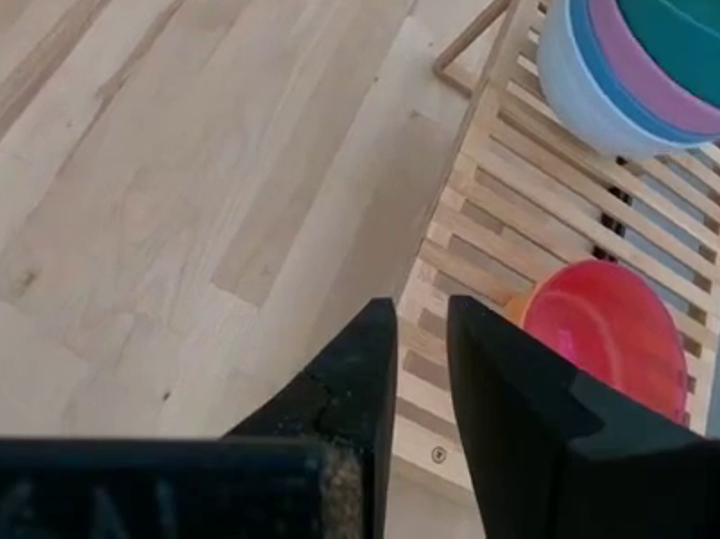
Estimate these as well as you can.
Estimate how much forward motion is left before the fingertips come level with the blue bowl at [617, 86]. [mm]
Projected onto the approach axis, the distance from the fingertips to the blue bowl at [617, 86] comes to 251 millimetres.
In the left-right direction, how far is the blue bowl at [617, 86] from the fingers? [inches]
The off-center distance of the blue bowl at [617, 86] from the gripper centerline is 5 inches right.
